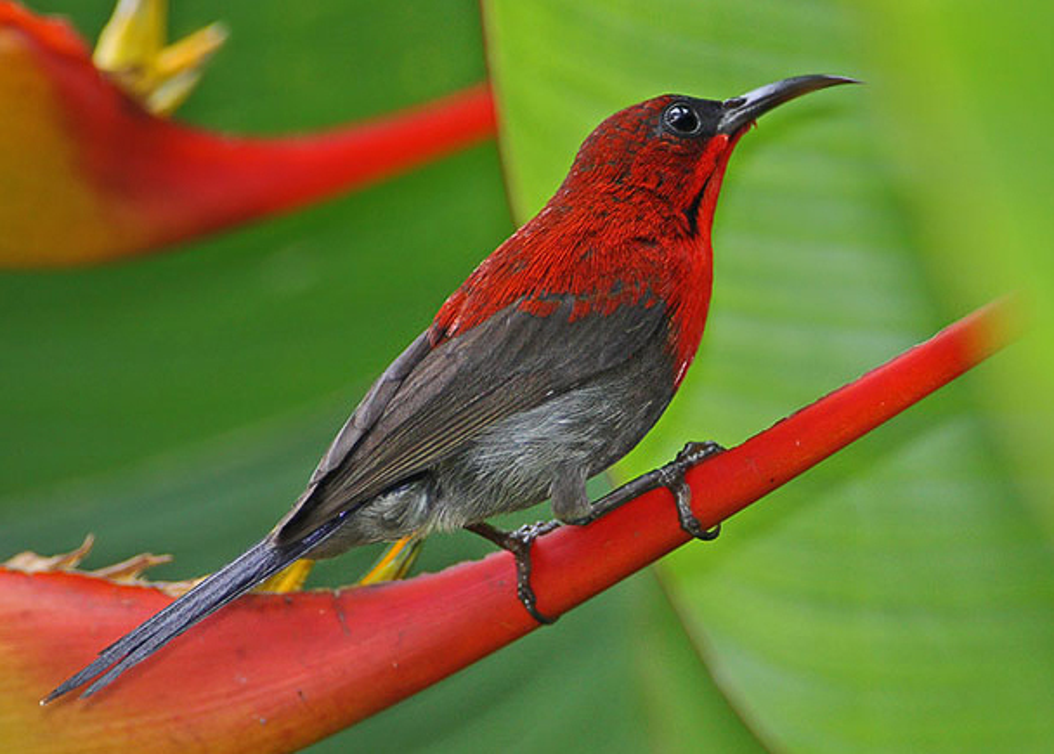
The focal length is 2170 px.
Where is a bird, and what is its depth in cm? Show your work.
Pixel: (520, 366)
Edges: (49, 699), (826, 75)
Size in pixels = √((826 − 49)² + (699 − 75)²) = 997 px
Actual size ≈ 10.9 cm
Depth = focal length × actual size / size in pixels = 2170 × 10.9 / 997 = 23.7 cm
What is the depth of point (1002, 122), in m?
0.145
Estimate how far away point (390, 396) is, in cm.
23.2
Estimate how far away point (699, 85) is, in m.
0.244
